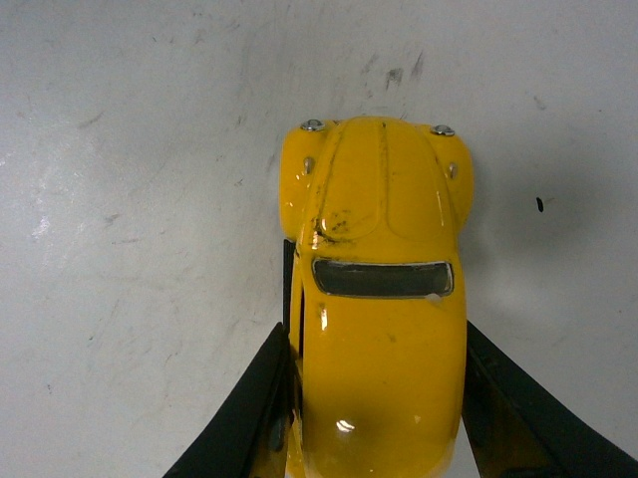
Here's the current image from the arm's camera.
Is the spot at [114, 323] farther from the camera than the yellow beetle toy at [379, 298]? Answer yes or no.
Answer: Yes
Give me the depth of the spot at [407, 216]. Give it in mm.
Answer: Roughly 84 mm
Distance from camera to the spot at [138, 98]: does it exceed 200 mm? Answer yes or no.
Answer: No
